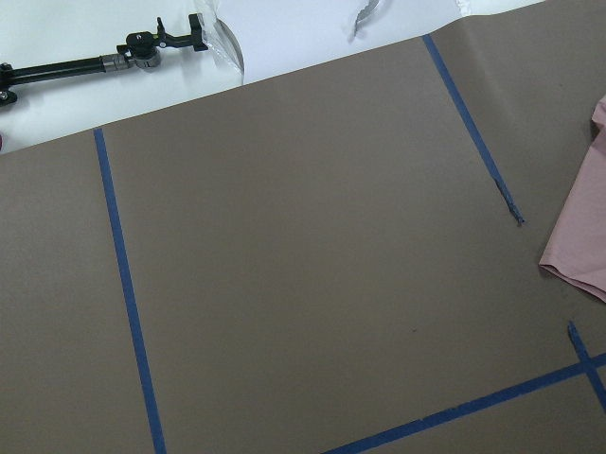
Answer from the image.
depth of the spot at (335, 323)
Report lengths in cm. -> about 43 cm
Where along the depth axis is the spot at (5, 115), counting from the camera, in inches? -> about 24 in
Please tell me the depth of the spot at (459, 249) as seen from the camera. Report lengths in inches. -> about 18 in
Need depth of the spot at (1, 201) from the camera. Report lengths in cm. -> about 48 cm
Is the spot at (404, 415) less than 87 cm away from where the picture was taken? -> yes
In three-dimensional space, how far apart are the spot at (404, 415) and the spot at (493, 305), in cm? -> about 14 cm
